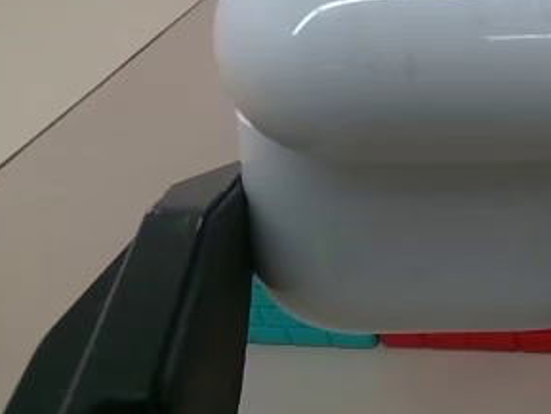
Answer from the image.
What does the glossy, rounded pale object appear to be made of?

Smooth, shiny plastic or ceramic

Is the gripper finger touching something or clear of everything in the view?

Apparently touching something

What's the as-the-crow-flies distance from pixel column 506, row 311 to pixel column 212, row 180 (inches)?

Estimated: 1.6in.

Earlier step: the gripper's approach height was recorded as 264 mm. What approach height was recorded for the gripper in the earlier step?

The recorded approach height was 264 mm.

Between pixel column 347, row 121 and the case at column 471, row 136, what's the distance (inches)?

That's roughly 0.5in.

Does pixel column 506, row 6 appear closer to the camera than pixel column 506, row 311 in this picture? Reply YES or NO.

YES

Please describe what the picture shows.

A close-up view shows a glossy, rounded white or pale grey object beside a black gripper finger, with teal and red items partly visible behind it on a beige surface.

